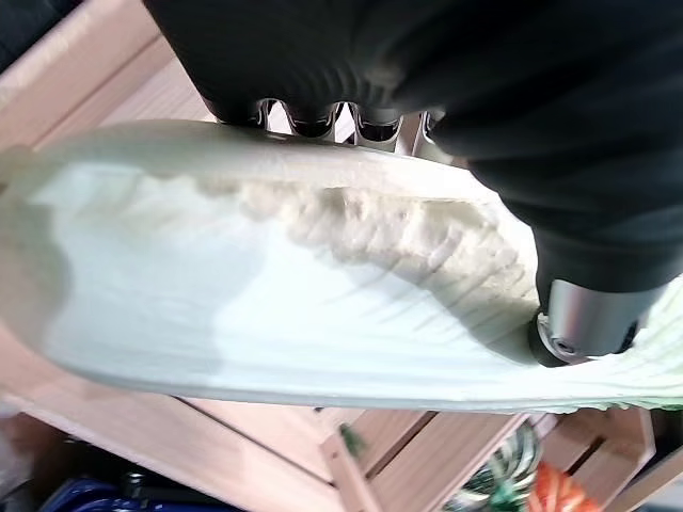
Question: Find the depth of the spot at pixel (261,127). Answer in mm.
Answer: 116 mm

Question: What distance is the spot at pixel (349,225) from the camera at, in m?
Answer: 0.102 m

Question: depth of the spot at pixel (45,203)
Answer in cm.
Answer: 10.1 cm

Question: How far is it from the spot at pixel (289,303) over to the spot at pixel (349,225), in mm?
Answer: 30 mm

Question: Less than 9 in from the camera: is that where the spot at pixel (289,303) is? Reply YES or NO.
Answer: YES

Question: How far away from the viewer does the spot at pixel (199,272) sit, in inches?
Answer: 3.9 in

